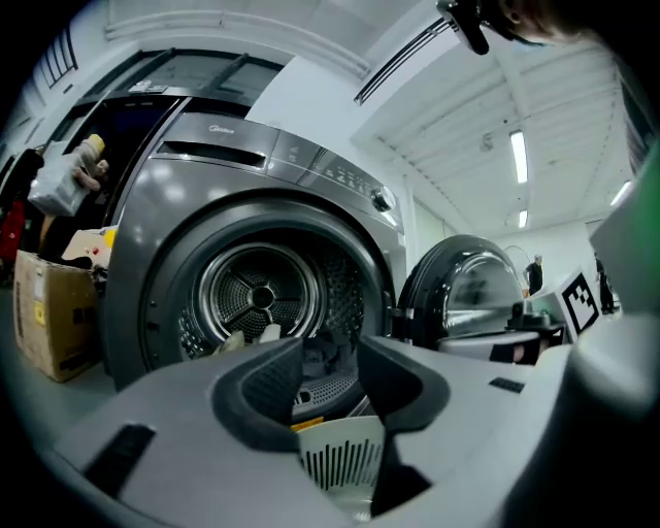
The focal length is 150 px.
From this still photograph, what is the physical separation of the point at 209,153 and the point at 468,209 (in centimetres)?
481.6

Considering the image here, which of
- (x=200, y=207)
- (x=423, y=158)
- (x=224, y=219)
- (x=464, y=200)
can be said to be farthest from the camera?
(x=464, y=200)

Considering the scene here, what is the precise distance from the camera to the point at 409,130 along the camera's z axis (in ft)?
5.23

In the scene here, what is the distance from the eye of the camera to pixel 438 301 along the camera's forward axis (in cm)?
28.4

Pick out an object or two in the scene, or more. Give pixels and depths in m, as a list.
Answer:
- perforated steel drum (258, 299): 0.612 m

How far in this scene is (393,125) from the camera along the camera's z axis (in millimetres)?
1583

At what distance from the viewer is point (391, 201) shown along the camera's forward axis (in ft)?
1.20

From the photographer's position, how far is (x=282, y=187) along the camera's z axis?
0.729 ft

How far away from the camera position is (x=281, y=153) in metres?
0.23

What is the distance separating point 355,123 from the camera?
154.5 centimetres

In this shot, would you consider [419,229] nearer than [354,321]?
No

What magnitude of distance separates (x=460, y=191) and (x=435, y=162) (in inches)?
44.50

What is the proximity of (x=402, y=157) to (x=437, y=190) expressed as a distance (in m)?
1.21

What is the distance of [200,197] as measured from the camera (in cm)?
16.3

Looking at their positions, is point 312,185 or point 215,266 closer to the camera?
point 312,185

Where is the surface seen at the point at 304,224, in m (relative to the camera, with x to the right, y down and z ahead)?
(-0.043, -0.067, 0.260)

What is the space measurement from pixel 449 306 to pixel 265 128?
50.4 cm

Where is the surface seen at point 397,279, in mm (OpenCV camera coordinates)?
(166, 42, 360)
